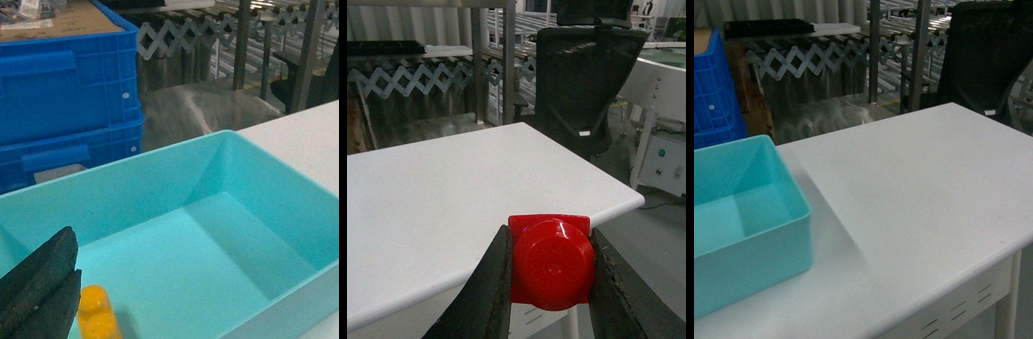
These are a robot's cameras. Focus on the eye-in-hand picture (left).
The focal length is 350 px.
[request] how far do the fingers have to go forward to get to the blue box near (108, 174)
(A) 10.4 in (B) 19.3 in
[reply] (A) 10.4 in
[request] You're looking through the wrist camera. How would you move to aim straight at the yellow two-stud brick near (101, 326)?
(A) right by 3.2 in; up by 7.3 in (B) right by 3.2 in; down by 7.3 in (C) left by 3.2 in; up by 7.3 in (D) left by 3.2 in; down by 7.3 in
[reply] (D) left by 3.2 in; down by 7.3 in
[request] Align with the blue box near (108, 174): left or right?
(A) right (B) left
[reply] (B) left
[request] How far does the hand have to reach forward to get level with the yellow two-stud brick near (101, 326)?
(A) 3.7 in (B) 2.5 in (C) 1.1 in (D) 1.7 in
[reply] (A) 3.7 in
